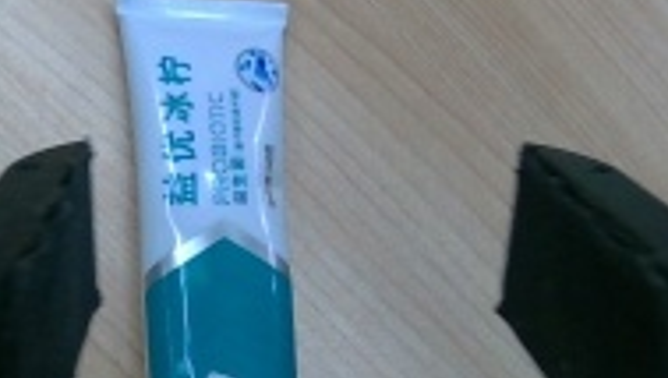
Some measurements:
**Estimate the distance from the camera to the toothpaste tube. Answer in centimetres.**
17.1

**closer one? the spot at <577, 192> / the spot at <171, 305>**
spot at <577, 192>

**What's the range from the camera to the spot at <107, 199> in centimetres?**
18.9

